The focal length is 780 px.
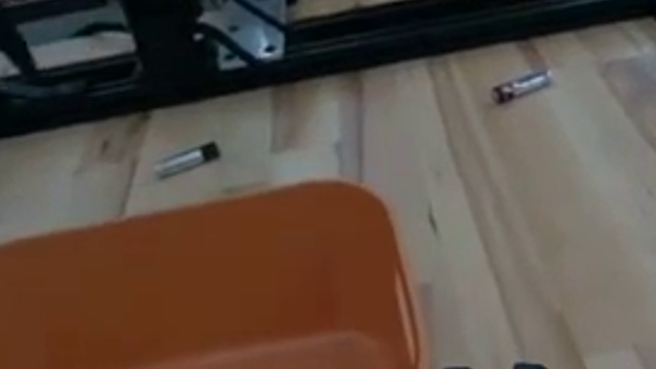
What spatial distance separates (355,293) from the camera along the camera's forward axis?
0.345 metres

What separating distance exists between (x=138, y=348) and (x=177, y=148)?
217 mm

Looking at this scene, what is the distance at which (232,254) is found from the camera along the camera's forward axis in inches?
13.56

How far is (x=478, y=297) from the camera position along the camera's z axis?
1.214 ft

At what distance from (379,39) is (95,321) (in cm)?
33.0

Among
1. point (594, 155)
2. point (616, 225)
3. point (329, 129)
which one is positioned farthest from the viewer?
point (329, 129)

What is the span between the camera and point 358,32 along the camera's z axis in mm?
631

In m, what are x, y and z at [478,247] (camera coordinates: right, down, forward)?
(0.079, 0.033, 0.402)

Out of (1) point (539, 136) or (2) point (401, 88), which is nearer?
(1) point (539, 136)

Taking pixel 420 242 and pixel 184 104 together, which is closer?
pixel 420 242

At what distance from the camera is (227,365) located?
0.361 m

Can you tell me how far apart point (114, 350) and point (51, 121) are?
29.9cm

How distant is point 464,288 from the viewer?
14.92 inches

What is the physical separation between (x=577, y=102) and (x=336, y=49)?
187mm

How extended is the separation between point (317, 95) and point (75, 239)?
10.90 inches

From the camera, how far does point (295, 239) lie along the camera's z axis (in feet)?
1.118

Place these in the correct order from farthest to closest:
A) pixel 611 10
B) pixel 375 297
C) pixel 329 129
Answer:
pixel 611 10
pixel 329 129
pixel 375 297

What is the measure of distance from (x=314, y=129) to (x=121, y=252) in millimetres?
222

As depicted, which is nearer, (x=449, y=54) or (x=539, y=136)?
(x=539, y=136)

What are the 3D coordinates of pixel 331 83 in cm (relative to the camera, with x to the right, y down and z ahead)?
(0.4, -7.4, 59.4)

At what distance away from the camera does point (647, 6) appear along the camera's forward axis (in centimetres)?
58.6

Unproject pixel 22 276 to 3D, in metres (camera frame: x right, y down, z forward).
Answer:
(-0.129, 0.040, 0.346)

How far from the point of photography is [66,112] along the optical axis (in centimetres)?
61.4
